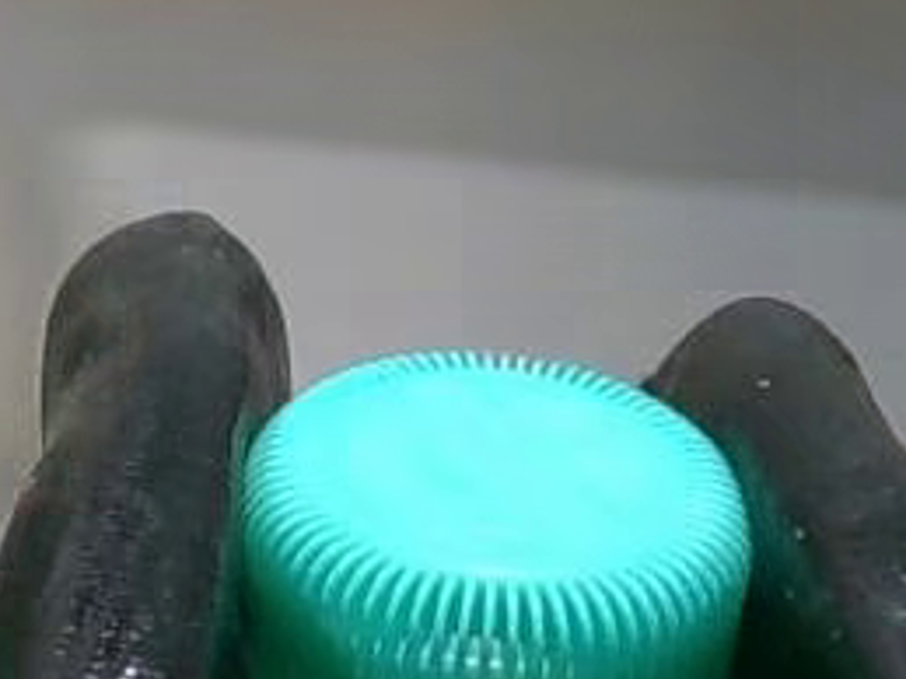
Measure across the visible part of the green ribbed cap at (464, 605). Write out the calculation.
True size ≈ 2.5 cm
Opposite edges: (250, 605), (736, 605)
Size in pixels = 736 − 250 = 486 px
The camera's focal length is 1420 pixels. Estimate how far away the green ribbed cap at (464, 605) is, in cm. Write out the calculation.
Distance = focal length × true size / size in pixels = 1420 × 2.5 / 486 = 7.3 cm
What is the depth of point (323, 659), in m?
0.070
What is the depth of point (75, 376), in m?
0.084
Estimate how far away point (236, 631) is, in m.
0.070
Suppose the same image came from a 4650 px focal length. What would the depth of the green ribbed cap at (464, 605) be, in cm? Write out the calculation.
Distance = focal length × true size / size in pixels = 4650 × 2.5 / 486 = 23.9 cm
